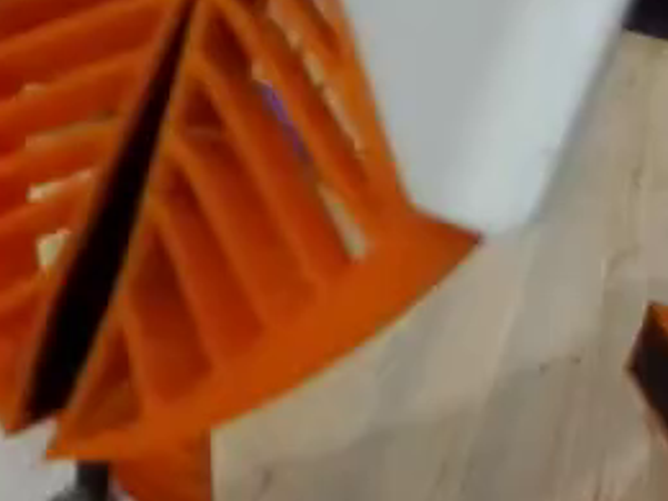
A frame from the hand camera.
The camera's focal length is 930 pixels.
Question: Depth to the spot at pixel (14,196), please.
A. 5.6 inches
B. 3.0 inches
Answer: A.

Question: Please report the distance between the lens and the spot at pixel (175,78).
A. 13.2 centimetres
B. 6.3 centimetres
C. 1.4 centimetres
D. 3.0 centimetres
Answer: A.

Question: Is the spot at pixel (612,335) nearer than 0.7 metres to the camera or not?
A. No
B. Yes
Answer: B.

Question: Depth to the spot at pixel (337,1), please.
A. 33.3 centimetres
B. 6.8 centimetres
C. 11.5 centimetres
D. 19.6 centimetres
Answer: C.

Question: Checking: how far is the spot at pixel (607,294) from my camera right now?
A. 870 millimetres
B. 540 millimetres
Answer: B.

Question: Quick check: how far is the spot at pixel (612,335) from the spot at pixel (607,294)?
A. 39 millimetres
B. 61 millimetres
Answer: A.

